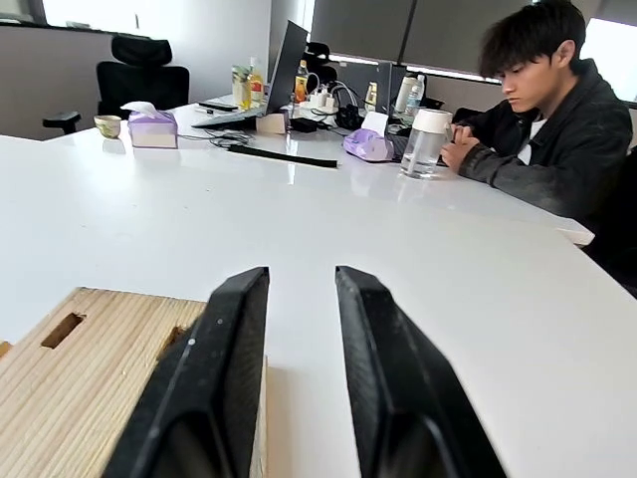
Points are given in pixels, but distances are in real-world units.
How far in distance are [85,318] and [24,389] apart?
0.049 metres

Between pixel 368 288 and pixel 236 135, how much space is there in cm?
85.8

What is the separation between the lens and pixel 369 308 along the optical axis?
0.069 meters

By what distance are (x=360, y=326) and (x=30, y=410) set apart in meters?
0.160

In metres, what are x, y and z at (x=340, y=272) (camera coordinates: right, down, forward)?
(0.008, 0.005, 0.092)

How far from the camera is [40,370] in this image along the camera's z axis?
0.148m

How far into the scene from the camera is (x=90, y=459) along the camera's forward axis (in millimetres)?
120

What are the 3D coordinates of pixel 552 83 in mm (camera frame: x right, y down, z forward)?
(577, -418, 725)

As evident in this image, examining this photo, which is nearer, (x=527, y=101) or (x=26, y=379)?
(x=26, y=379)

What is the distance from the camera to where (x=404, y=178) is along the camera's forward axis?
719 millimetres

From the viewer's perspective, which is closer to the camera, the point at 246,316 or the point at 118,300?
the point at 246,316

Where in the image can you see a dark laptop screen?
[289, 66]

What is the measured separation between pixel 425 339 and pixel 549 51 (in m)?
0.955

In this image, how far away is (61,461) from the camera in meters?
0.118

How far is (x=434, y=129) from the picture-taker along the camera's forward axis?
27.53 inches

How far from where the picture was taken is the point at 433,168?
0.740m

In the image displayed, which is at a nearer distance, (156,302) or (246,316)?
(246,316)

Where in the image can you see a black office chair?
(138, 76)

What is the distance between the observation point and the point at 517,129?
32.97 inches
